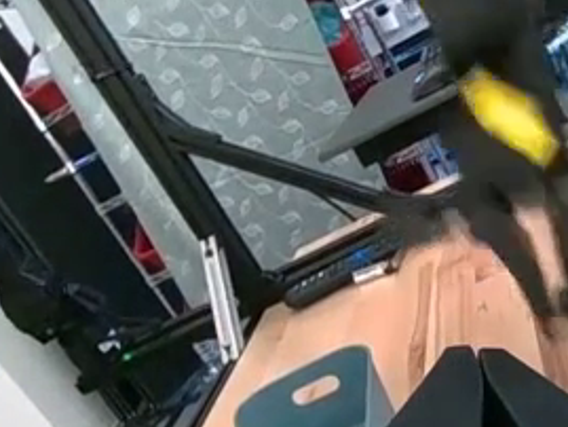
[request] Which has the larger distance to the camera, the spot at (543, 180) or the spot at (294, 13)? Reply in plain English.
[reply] The spot at (294, 13) is further away.
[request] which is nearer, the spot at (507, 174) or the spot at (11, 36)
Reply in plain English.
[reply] That's the spot at (507, 174).
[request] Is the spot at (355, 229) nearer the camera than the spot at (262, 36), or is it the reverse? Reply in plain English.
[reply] That's the spot at (355, 229).
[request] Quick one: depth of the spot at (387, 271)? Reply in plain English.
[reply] 711 millimetres.
